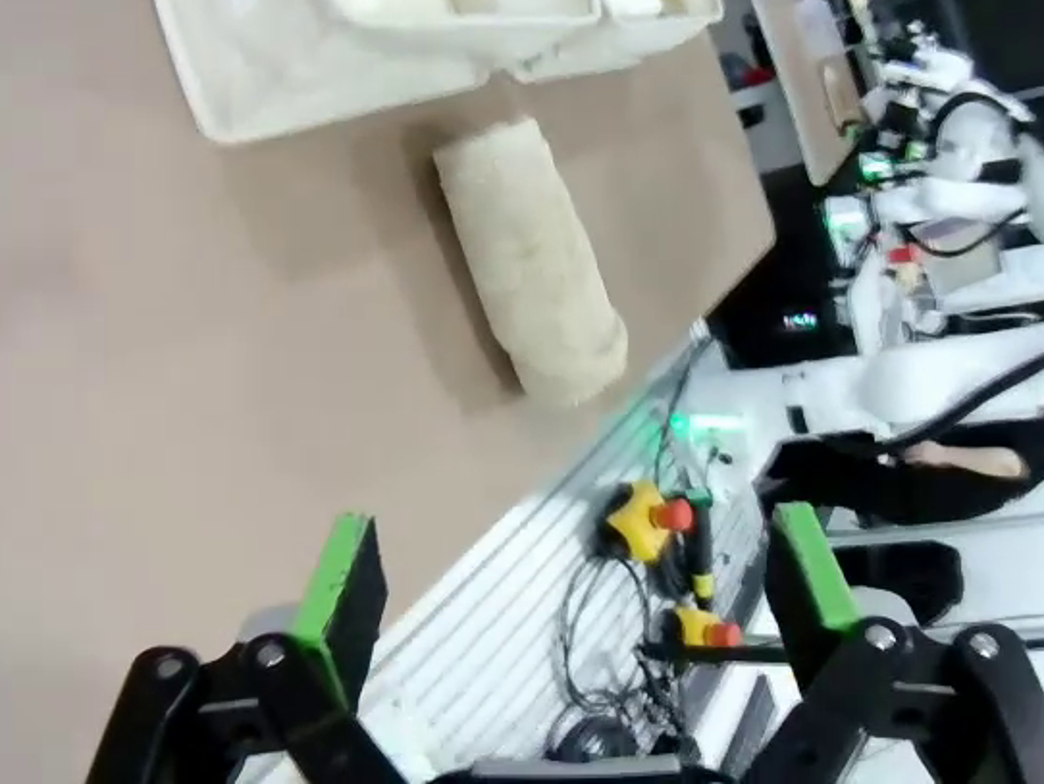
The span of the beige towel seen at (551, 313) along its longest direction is 203 millimeters.
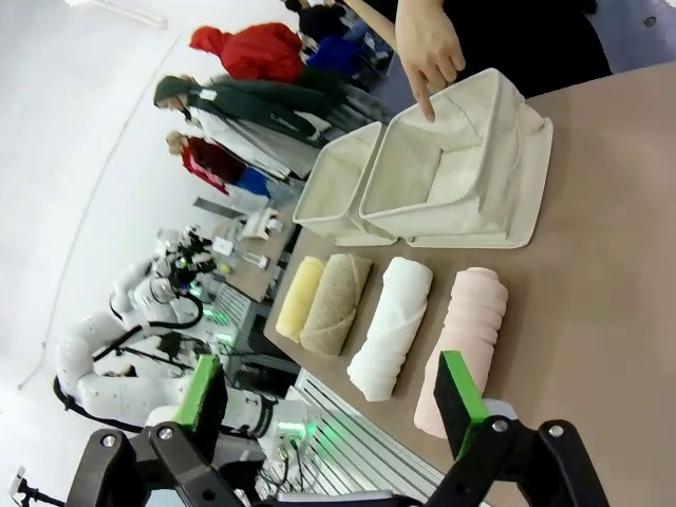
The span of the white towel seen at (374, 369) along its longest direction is 221 millimeters.
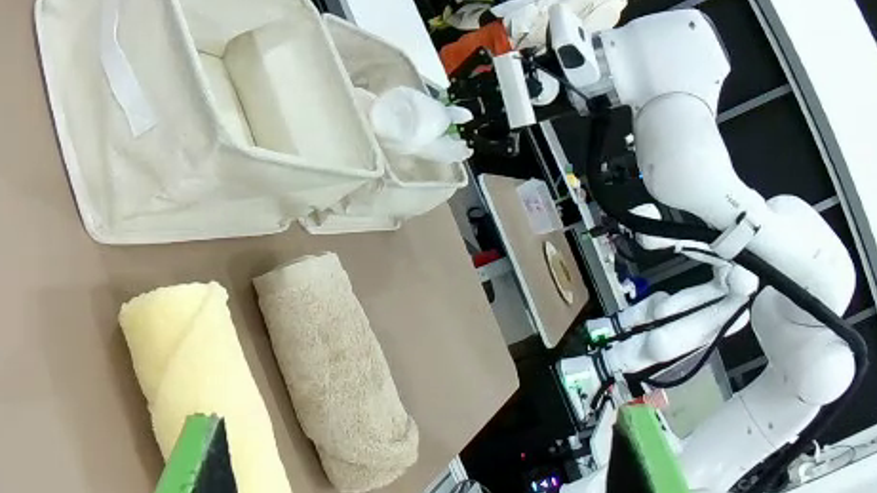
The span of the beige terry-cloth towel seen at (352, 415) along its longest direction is 206 millimeters.
